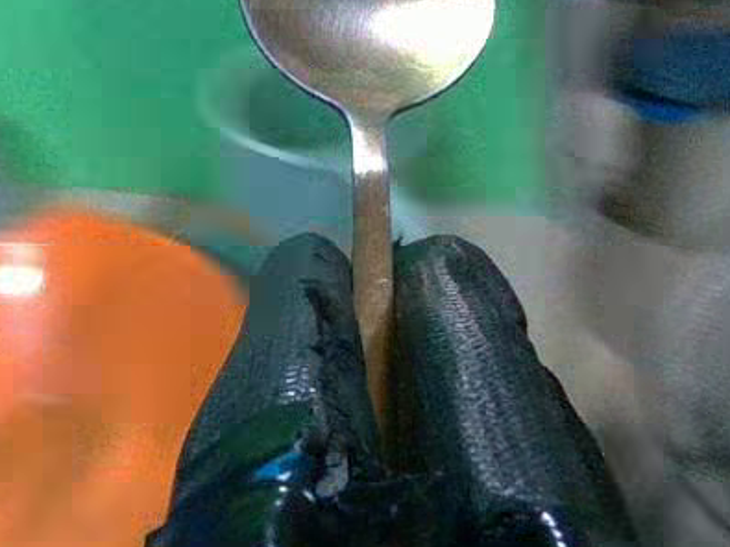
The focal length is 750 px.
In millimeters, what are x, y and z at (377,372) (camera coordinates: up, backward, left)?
(-11, -88, -1)

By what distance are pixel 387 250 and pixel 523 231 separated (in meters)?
0.260

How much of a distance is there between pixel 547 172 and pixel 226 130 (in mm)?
147

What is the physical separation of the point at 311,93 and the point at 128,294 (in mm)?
195

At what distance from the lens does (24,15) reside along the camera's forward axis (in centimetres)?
36.5

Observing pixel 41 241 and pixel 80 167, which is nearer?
pixel 41 241

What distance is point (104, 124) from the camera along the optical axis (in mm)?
395

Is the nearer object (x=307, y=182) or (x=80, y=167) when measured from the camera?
(x=307, y=182)

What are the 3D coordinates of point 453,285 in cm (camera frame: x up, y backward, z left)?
(-0.1, -8.3, -1.0)

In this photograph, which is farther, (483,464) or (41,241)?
(41,241)

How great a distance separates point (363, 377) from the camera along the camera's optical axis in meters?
0.072

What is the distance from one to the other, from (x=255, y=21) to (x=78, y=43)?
0.286 metres

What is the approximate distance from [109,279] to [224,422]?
24.6cm

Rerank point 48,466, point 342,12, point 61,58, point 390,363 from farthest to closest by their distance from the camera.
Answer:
1. point 61,58
2. point 48,466
3. point 342,12
4. point 390,363

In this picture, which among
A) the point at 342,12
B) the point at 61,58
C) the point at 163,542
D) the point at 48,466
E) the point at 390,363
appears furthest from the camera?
the point at 61,58

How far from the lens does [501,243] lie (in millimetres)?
346

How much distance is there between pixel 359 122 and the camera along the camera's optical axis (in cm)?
11.9

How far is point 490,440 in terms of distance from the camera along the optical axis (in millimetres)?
65

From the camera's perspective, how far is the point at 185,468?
0.212ft

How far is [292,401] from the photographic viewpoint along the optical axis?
0.064m

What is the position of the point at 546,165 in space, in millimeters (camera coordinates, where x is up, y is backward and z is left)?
(48, -337, -80)

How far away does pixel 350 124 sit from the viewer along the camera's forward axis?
11.9cm
